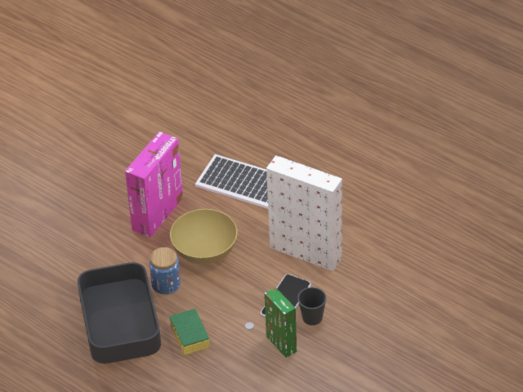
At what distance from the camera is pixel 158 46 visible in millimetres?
5843

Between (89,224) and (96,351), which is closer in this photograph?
(96,351)

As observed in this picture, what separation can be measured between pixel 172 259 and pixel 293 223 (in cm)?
34.0

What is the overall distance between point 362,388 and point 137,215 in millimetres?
819

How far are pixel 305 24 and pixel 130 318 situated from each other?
4.178ft

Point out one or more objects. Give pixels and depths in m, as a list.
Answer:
- bowl [203,235]: 5.275 m
- box [154,184]: 5.190 m

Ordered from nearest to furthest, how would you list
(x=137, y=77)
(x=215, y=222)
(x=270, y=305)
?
(x=270, y=305) → (x=215, y=222) → (x=137, y=77)

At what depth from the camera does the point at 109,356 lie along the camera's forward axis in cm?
495.8

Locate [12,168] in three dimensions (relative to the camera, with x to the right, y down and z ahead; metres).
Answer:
(-0.712, -0.078, 5.493)

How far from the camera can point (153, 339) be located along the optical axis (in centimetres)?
495.4

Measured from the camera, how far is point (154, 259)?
5075mm

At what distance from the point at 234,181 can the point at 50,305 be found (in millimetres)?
656

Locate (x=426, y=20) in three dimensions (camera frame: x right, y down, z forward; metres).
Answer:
(0.508, -0.541, 5.891)

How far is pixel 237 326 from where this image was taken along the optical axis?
16.574ft

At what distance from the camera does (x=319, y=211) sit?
5.037 metres

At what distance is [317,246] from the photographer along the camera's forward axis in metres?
5.138

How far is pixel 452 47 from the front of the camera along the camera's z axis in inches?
228.26
